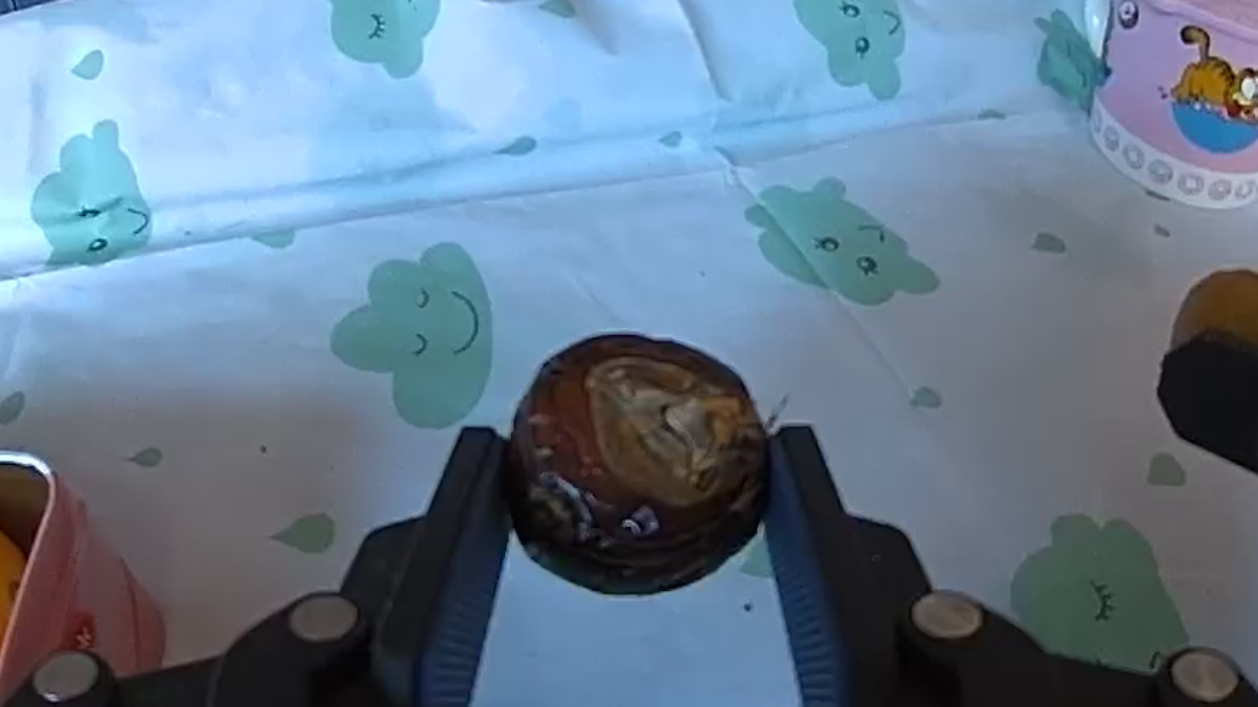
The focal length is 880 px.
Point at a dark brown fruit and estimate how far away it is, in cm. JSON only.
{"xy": [640, 478], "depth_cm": 10.6}
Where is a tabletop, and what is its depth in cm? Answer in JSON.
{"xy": [946, 168], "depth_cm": 30.3}
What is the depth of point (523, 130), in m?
0.290
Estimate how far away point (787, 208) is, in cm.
28.0
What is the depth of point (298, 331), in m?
0.228
